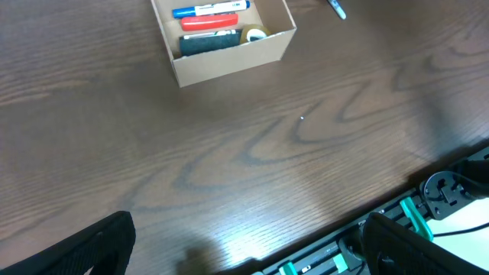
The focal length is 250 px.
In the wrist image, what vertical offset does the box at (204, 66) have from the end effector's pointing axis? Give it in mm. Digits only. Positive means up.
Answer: 4
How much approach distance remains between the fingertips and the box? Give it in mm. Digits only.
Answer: 316
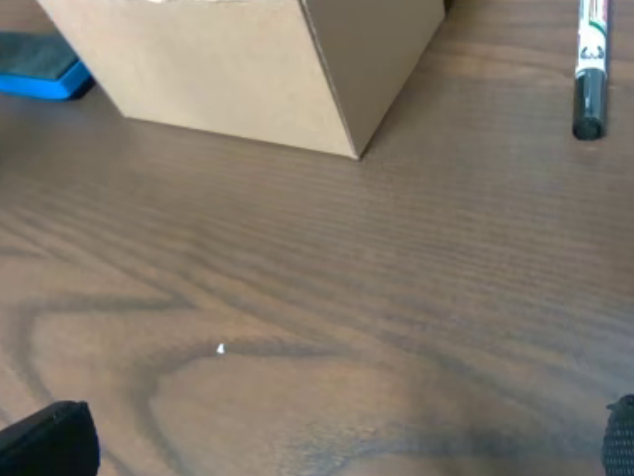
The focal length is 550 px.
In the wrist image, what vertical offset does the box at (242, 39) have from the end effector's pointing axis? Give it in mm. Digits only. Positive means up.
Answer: 52
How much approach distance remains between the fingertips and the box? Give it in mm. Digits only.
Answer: 192
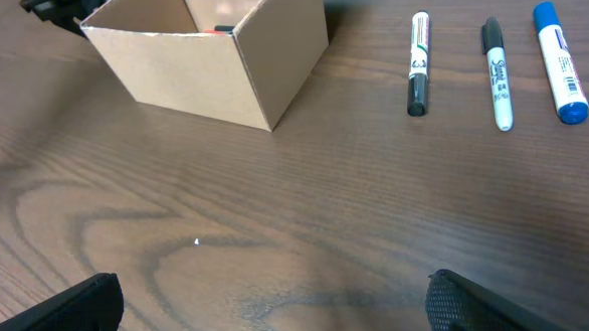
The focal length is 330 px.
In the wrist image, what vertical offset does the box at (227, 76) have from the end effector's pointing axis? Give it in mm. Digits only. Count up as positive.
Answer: 36
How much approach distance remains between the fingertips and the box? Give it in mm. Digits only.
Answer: 197
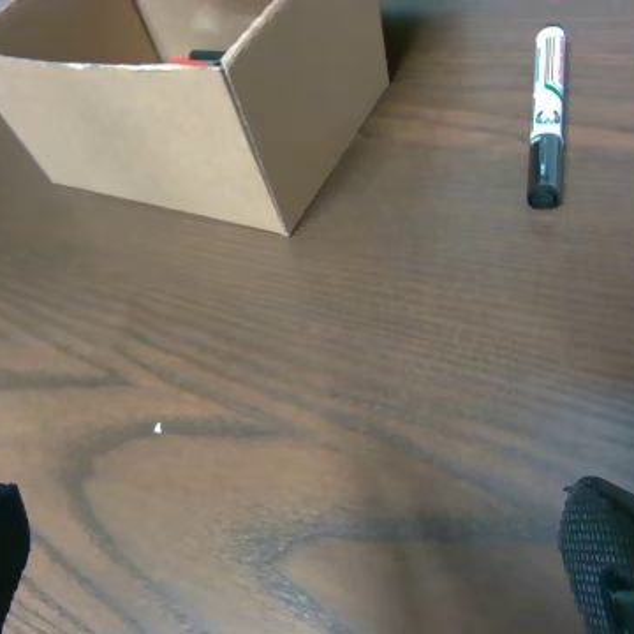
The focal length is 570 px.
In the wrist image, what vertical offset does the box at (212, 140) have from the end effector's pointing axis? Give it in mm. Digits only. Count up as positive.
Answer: 36
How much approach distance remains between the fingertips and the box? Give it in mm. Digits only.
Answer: 198
